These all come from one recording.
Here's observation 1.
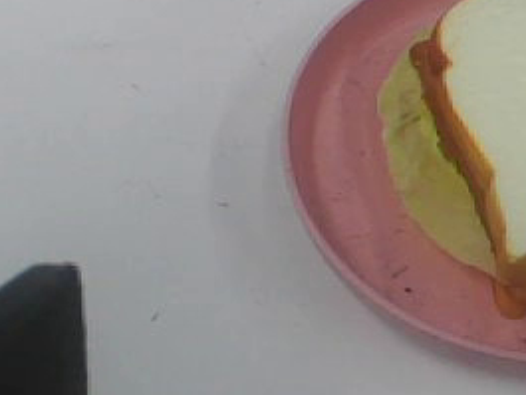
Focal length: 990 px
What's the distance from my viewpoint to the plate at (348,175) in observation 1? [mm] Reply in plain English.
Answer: 426 millimetres, roughly.
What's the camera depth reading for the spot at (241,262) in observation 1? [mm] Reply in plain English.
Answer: The camera is 414 millimetres from the spot at (241,262) in observation 1.
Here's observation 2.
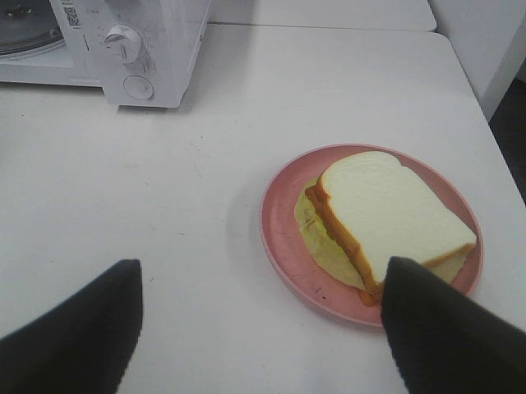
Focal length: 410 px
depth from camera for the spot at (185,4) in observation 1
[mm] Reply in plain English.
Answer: I'd say 501 millimetres.
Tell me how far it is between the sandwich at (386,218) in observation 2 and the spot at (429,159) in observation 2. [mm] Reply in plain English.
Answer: About 164 millimetres.
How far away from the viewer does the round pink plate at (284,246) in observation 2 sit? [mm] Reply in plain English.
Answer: Close to 407 millimetres.
